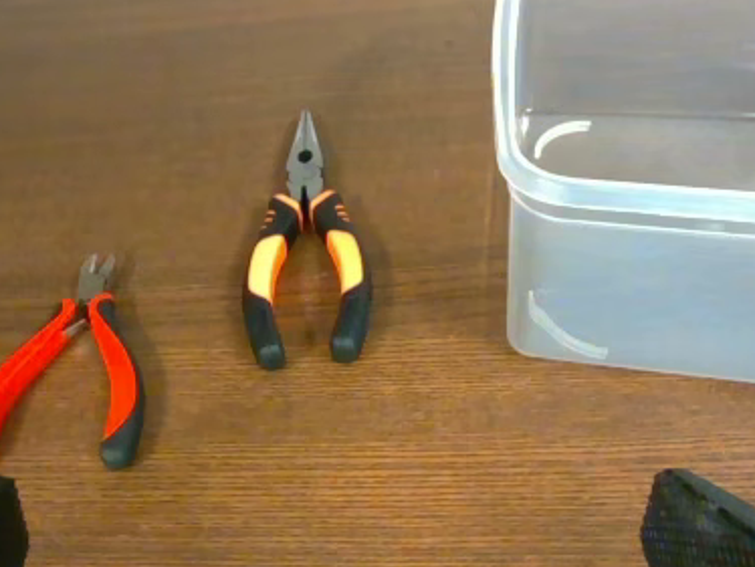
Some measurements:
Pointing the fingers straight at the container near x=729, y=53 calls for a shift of 19.2 centimetres right and 3.0 centimetres up.
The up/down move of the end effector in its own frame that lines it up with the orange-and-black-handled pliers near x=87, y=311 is 6.8 centimetres down.
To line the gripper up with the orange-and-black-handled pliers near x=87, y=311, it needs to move 11.0 centimetres left.
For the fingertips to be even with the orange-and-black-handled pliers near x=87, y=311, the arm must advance 18.0 centimetres.
